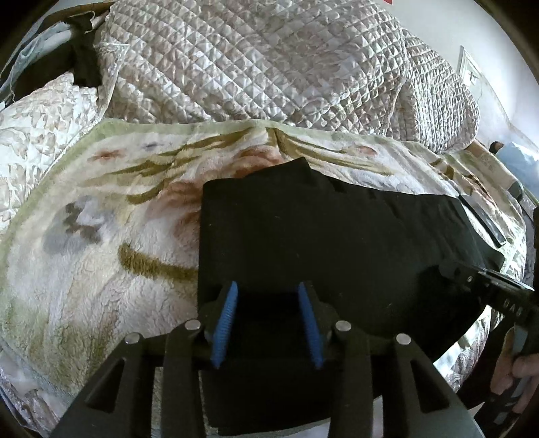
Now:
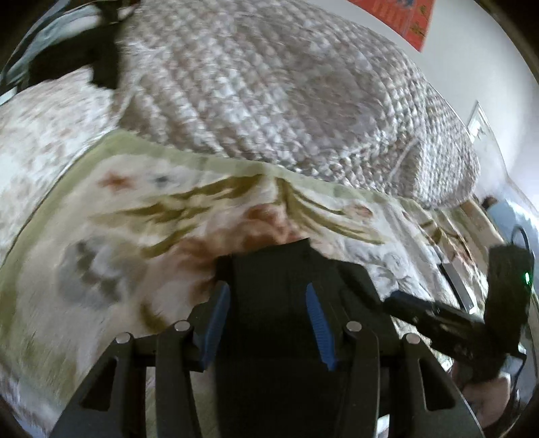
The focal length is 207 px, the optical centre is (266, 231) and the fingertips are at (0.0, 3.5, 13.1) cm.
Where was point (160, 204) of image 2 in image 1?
[148, 162]
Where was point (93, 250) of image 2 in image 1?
[80, 207]
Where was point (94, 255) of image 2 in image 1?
[80, 211]
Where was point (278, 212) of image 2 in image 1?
[271, 149]
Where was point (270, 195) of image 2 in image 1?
[261, 139]
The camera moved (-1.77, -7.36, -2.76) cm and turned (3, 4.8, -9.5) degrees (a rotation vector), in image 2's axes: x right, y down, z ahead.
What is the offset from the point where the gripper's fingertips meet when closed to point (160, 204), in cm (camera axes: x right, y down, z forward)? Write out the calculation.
Match in image 1: (148, 162)
Lens distortion: too large to triangulate
Depth ≈ 26.3 cm
Right of the camera ≈ -14.9 cm
Down from the camera ≈ -3.8 cm
From the fingertips = (right, down, depth) - fingertips = (-14.9, -3.8, 26.3) - (0.0, 3.5, 13.1) = (-14.9, -7.3, 13.2) cm
Between the fingers? no
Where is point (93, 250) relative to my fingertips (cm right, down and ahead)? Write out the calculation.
Match in image 1: (80, 207)
Lens distortion: too large to triangulate
Depth ≈ 16.8 cm
Right of the camera ≈ -19.0 cm
Down from the camera ≈ 2.1 cm
From the fingertips = (right, down, depth) - fingertips = (-19.0, 2.1, 16.8) - (0.0, 3.5, 13.1) = (-19.0, -1.4, 3.7) cm
Between the fingers? no
